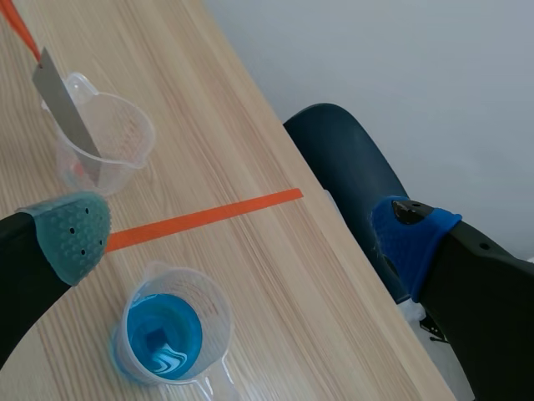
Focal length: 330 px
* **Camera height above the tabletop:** 0.357 m
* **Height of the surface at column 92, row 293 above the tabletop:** 0.000 m
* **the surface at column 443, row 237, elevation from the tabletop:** 0.321 m
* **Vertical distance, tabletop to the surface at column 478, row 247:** 0.327 m
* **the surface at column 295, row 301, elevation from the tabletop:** 0.000 m
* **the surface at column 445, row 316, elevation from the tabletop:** 0.310 m
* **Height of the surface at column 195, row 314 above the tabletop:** 0.037 m
